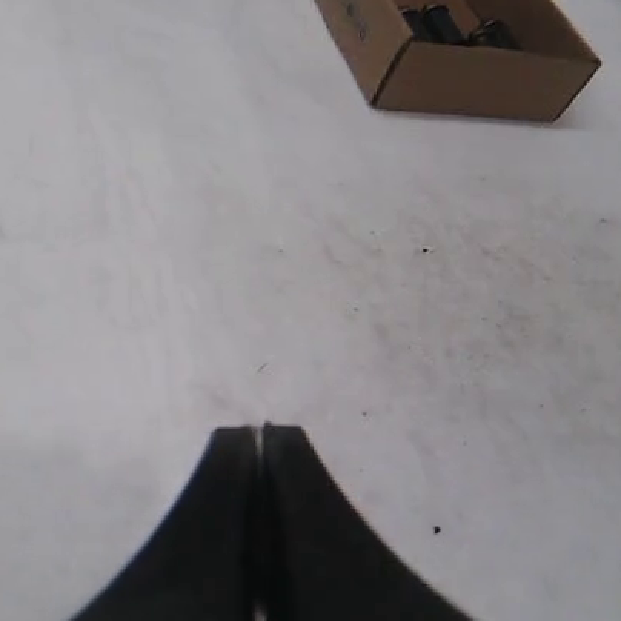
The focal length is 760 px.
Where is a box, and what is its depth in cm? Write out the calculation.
Position in the image: (481, 79)
Opposite edges: (329, 30), (577, 30)
Size in the image = 577 - 329 = 248 px
Physical size ≈ 16.0 cm
Depth = focal length · physical size / size in the image = 760 · 16.0 / 248 = 49.0 cm
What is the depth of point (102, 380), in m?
0.275
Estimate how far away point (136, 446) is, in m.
0.263
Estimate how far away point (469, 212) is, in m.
0.412
